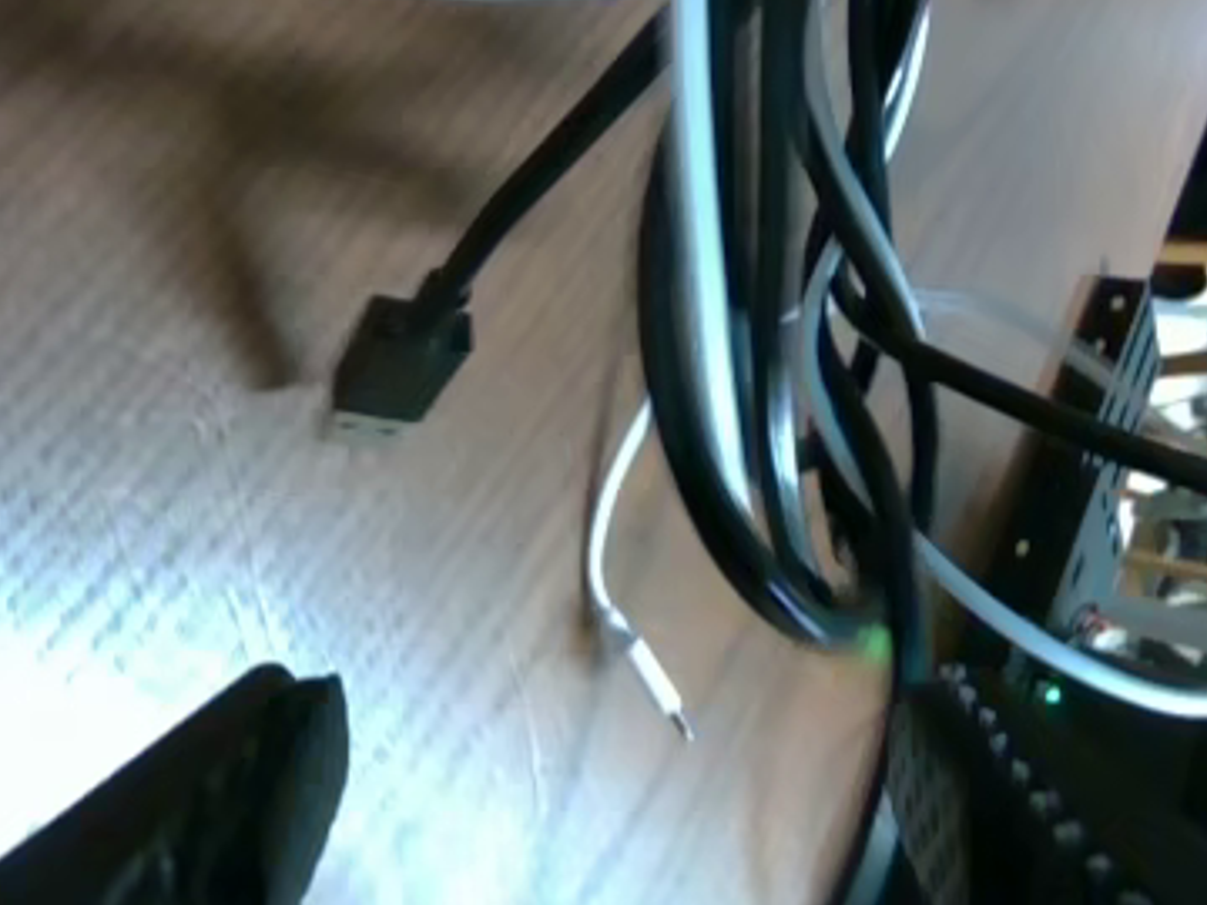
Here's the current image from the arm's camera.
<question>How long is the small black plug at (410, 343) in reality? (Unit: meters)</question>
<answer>0.024 m</answer>
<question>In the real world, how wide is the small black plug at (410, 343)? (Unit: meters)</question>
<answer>0.017 m</answer>
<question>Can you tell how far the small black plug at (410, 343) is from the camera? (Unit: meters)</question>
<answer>0.182 m</answer>
